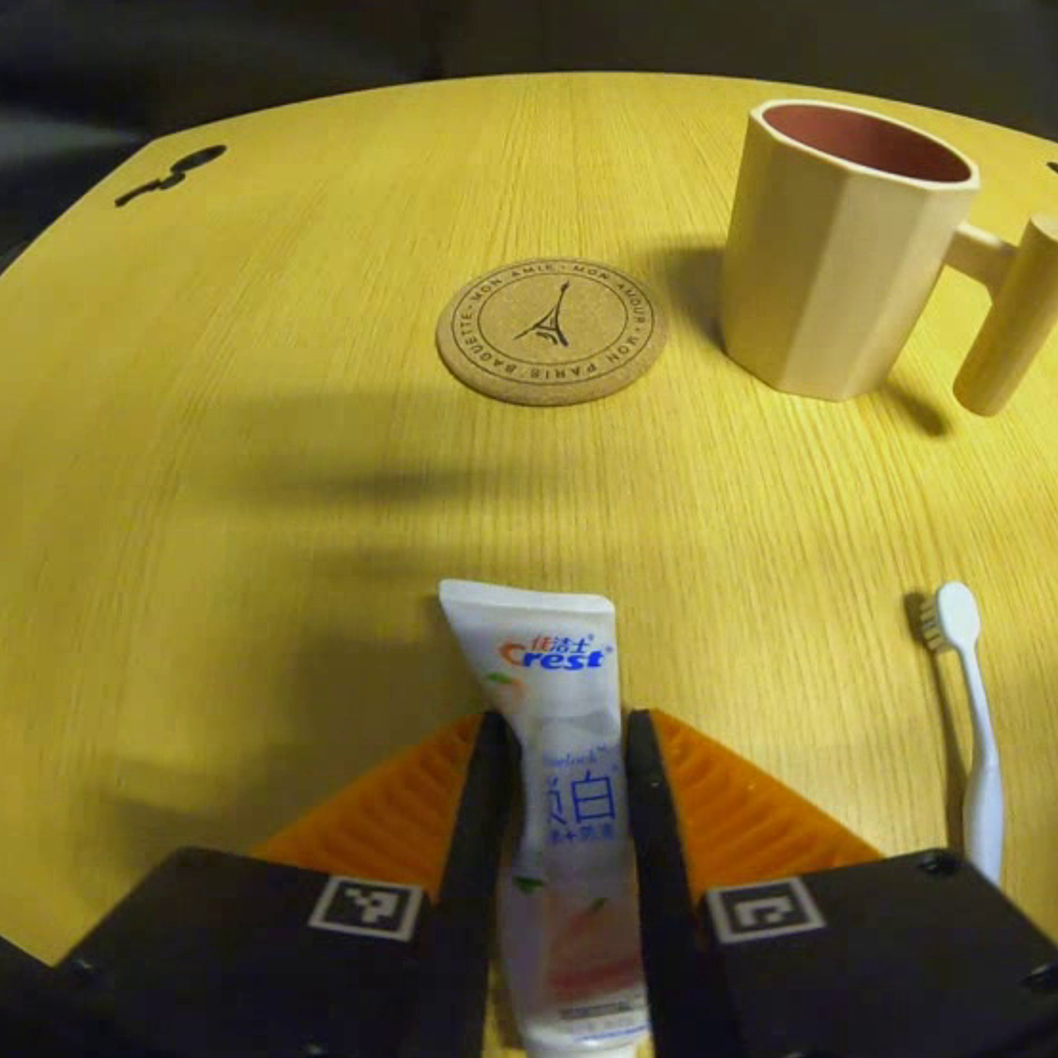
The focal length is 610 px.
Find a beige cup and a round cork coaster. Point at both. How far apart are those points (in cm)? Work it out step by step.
Beige cup: pixel (848, 232), depth ≈ 15.2 cm
Round cork coaster: pixel (550, 327), depth ≈ 23.5 cm
Offset across the image ≈ 9.0 cm
Depth offset = 23.5 - 15.2 = 8.3 cm
Total distance = sqrt(offset across the image^2 + depth offset^2) = sqrt(9.0^2 + 8.3^2) = 12.2 cm
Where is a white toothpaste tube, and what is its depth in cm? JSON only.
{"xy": [535, 638], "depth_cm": 13.3}
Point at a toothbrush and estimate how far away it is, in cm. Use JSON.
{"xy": [950, 613], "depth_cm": 14.7}
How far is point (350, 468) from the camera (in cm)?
19.9
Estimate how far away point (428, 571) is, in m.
0.176
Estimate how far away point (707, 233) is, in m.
0.282
